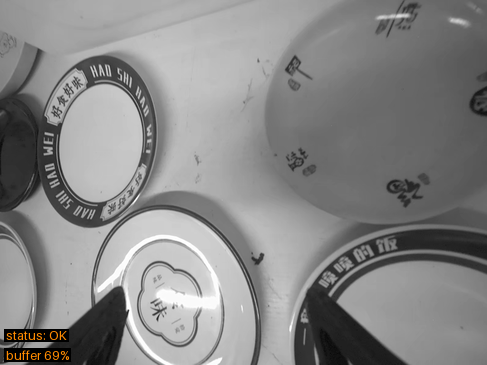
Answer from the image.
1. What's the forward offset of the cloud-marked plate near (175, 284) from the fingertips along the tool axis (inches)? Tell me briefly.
3.2 inches forward.
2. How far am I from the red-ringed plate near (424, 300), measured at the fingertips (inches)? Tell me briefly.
Approximately 6.2 inches.
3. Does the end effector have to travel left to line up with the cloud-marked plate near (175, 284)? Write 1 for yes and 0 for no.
1
